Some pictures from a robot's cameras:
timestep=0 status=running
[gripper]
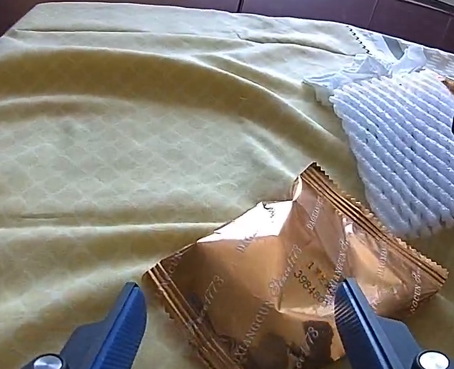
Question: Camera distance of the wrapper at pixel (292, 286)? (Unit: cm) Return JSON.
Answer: {"result_cm": 13.2}

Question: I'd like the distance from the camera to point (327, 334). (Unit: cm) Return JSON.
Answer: {"result_cm": 12.0}

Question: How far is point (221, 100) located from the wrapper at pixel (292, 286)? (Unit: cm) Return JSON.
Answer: {"result_cm": 15.2}

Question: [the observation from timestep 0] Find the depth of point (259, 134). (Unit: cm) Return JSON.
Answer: {"result_cm": 23.5}

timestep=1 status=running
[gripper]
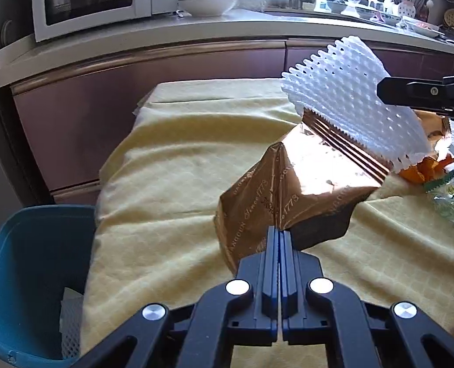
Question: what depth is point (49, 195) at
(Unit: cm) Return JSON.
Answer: {"result_cm": 67.5}

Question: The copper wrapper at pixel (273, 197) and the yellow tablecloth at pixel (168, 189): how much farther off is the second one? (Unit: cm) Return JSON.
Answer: {"result_cm": 10.6}

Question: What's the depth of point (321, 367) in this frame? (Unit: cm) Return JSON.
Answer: {"result_cm": 12.1}

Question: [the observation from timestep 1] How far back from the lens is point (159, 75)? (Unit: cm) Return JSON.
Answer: {"result_cm": 58.5}

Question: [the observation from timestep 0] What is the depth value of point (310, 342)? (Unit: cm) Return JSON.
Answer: {"result_cm": 11.9}

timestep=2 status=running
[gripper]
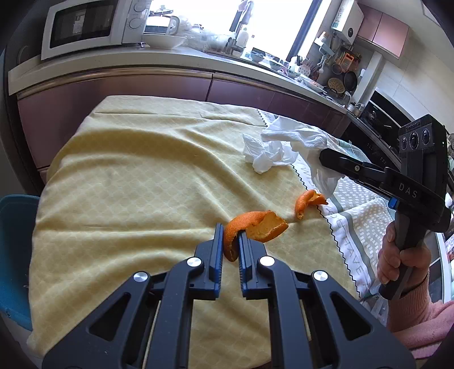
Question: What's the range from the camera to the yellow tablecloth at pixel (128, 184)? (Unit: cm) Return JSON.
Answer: {"result_cm": 16.8}

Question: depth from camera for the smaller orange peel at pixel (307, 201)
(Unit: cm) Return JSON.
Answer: {"result_cm": 23.1}

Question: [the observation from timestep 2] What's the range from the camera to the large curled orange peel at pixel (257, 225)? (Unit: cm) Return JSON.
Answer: {"result_cm": 12.4}

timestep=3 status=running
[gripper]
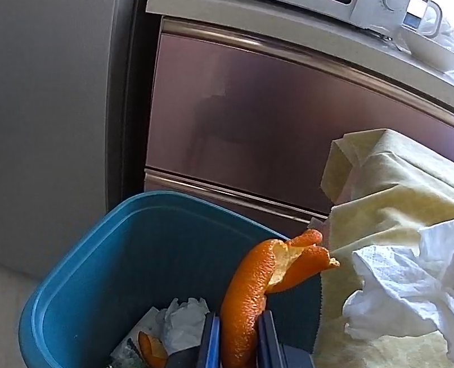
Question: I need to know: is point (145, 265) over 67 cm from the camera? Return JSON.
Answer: {"result": false}

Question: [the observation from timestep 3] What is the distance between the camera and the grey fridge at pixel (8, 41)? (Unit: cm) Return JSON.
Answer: {"result_cm": 50.0}

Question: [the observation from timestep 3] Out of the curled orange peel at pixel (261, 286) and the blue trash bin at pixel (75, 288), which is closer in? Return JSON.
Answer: {"result": "curled orange peel"}

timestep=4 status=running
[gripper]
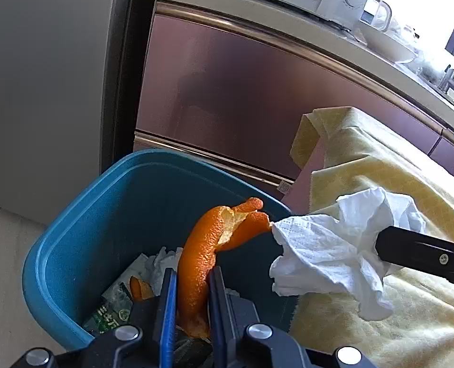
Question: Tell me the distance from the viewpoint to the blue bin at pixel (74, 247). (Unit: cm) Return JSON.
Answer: {"result_cm": 21.5}

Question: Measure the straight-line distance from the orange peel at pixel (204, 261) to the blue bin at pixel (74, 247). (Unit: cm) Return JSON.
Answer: {"result_cm": 15.2}

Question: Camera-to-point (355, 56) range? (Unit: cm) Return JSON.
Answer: {"result_cm": 51.7}

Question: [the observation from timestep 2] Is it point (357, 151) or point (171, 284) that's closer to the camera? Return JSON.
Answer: {"result": "point (171, 284)"}

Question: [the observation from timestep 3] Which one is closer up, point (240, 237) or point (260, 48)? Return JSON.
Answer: {"result": "point (240, 237)"}

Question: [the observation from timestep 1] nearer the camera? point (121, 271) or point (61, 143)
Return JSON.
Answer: {"result": "point (121, 271)"}

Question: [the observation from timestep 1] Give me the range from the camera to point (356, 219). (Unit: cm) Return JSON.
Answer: {"result_cm": 20.3}

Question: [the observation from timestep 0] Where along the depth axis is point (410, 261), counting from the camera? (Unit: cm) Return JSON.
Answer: {"result_cm": 14.7}

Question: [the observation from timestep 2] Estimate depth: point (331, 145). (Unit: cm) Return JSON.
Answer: {"result_cm": 47.6}

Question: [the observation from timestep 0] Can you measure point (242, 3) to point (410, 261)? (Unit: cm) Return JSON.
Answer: {"result_cm": 60.8}

